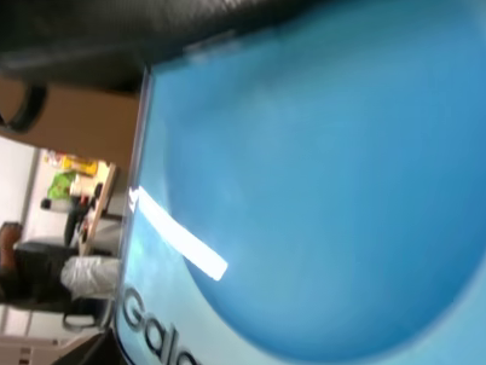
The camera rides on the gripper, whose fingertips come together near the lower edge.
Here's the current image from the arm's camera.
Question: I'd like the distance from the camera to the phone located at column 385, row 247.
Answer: 1.7 in

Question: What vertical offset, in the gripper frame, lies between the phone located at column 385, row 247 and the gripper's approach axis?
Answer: up 2.0 in

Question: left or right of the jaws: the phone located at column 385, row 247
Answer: right

